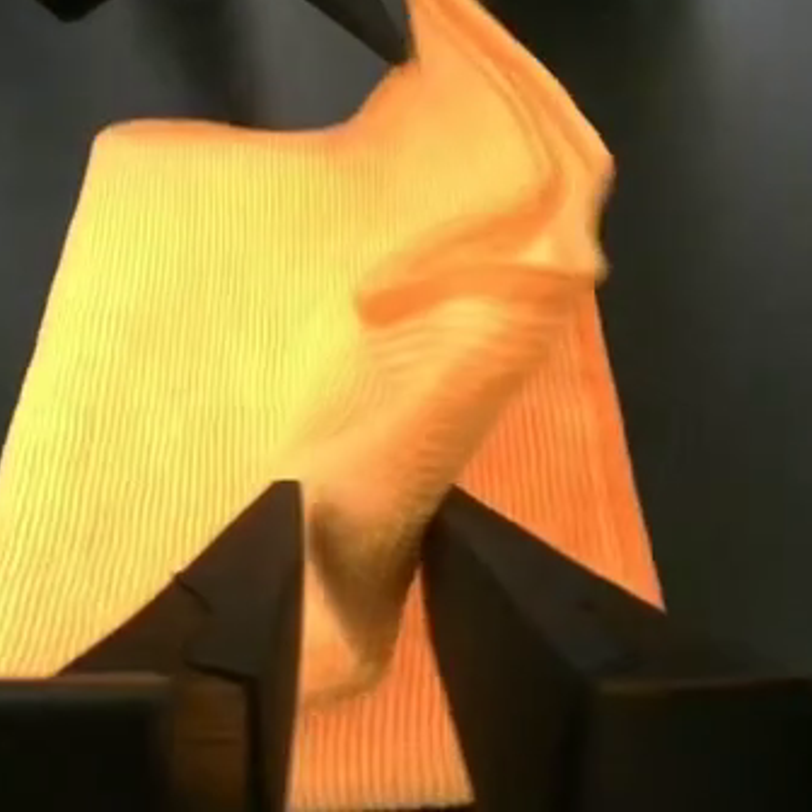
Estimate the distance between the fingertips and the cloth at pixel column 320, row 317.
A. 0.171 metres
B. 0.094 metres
B.
